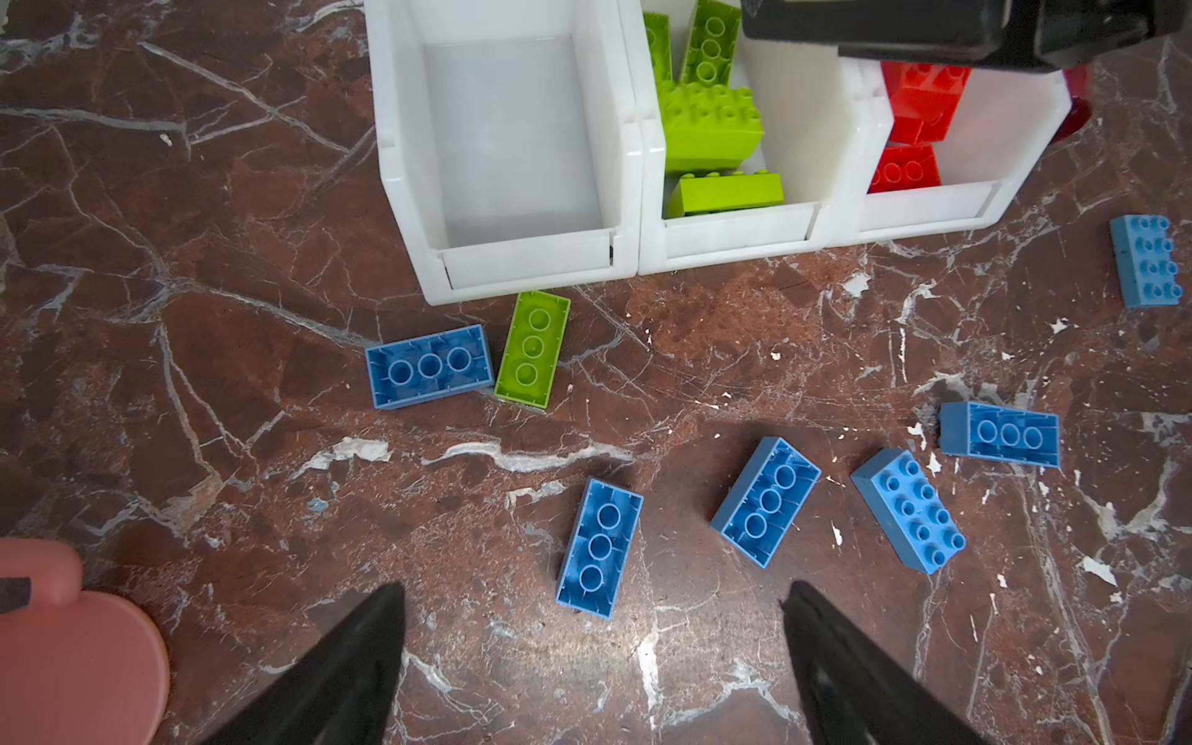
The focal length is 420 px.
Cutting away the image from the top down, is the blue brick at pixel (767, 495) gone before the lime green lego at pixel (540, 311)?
No.
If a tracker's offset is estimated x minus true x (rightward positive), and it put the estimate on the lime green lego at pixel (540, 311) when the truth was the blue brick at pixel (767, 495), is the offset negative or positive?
Negative.
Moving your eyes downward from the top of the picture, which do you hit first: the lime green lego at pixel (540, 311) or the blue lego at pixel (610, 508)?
The lime green lego.
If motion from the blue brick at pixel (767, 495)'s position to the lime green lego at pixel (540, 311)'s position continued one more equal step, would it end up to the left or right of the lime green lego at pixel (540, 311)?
Left.
